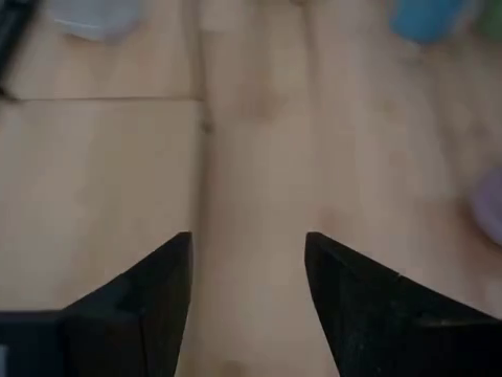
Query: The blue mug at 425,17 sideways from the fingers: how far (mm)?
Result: Approximately 230 millimeters right.
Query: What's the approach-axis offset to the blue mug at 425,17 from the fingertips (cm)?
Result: Around 35.4 centimeters forward.
